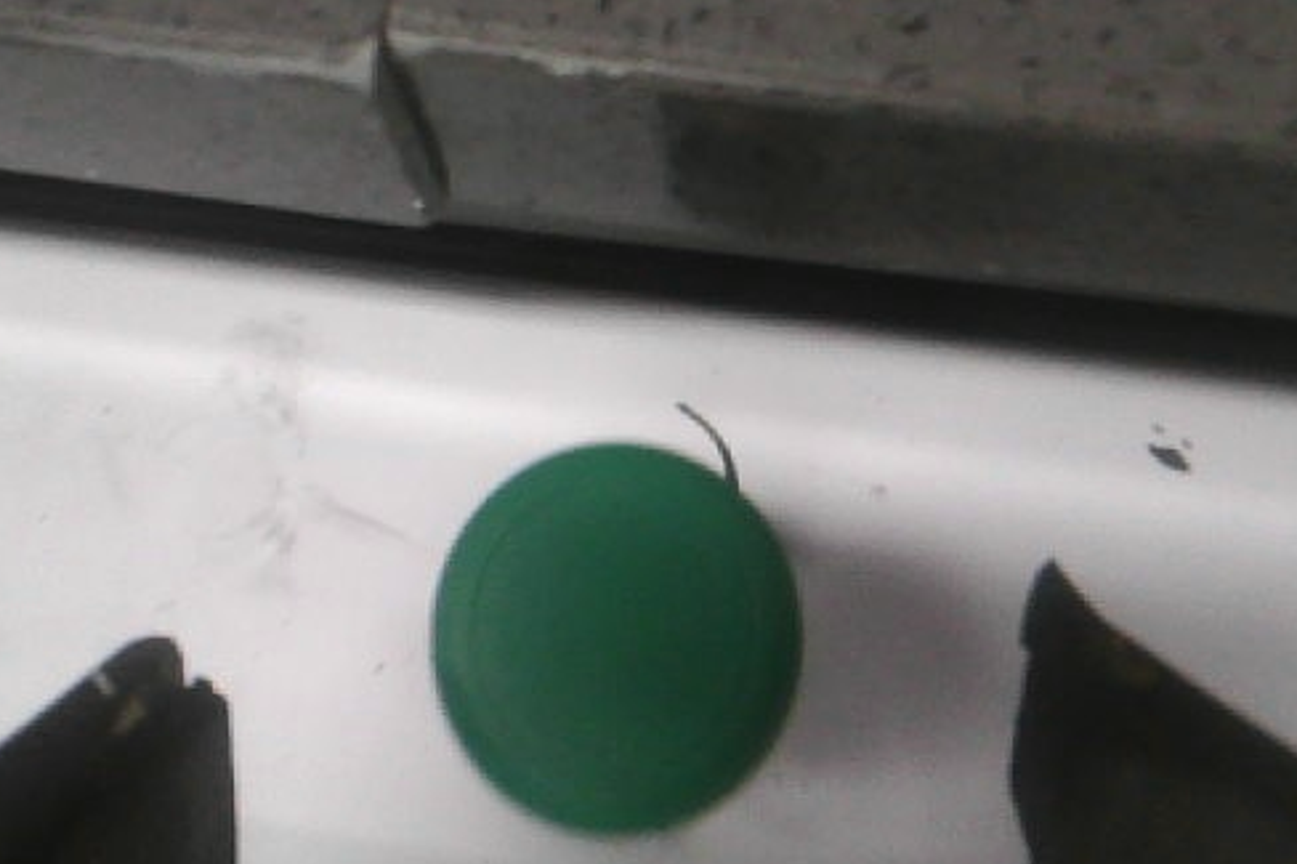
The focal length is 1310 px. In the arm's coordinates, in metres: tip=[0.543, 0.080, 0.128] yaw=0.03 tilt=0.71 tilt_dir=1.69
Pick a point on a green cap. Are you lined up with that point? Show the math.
Green cap: pixel (617, 636)
Spot straight below the gripper: (632, 737)
Error right in the image ≈ -0.002 m
Error up in the image ≈ 0.010 m
Image right, in the arm's axes = (cos(yaw), sin(yaw)) = (cos(0.03), sin(0.03)) = (1.000, 0.030)
Image up, in the arm's axes = (-sin(yaw), cos(yaw)) = (-0.030, 1.000)
Move = error right * image right + error up * image up = -0.002 * (1.000, 0.030) + 0.010 * (-0.030, 1.000) = (-0.002, 0.010) m
New position = tip + move = (0.543, 0.080) + (-0.002, 0.010) = (0.541, 0.090) m
Distance to move = sqrt((-0.002)^2 + 0.010^2) = 0.010 m
Lined up (within 0.02 m)? 0.010 < 0.02, so yes
